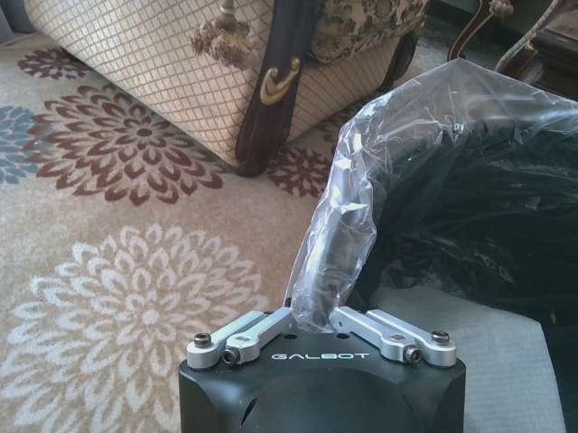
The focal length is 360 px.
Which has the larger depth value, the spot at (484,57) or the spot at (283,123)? the spot at (484,57)
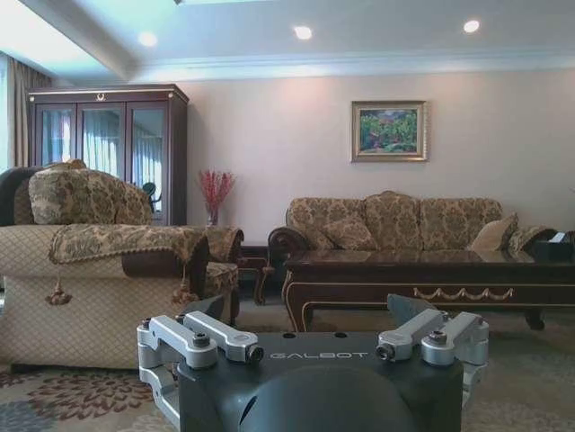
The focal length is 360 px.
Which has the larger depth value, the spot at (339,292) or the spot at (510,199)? the spot at (510,199)
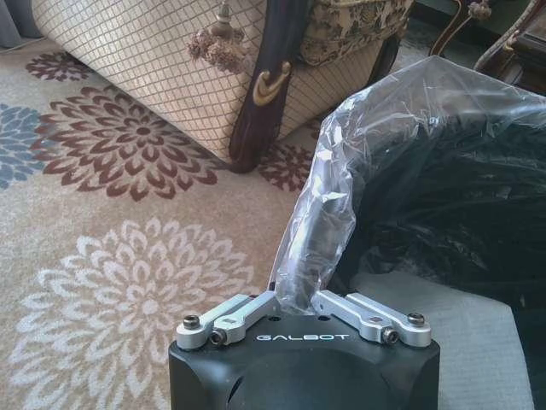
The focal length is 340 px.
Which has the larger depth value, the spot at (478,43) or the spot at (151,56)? the spot at (478,43)
